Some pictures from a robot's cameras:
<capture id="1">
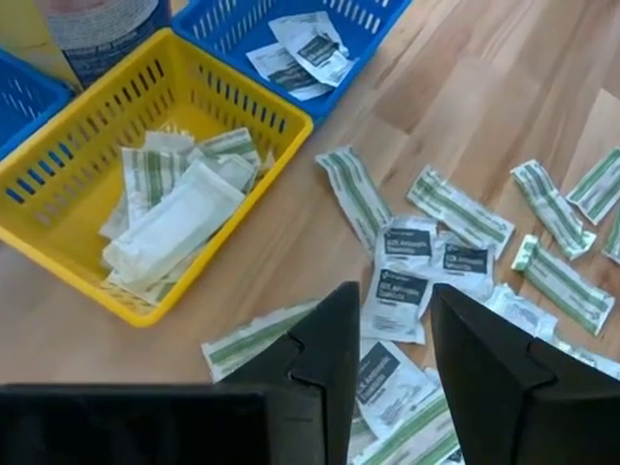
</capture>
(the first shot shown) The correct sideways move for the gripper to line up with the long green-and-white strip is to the right.
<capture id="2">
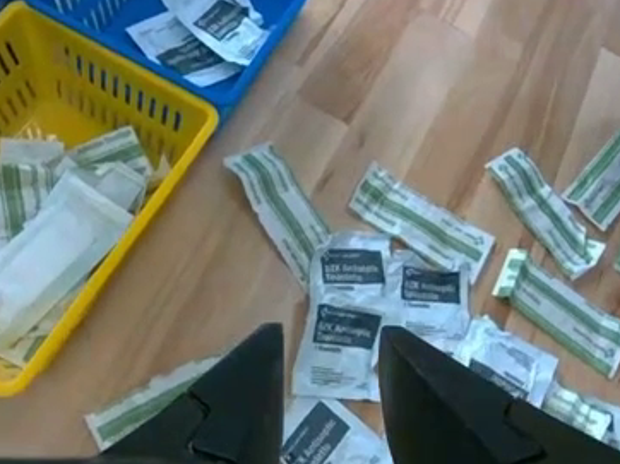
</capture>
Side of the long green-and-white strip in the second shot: right.
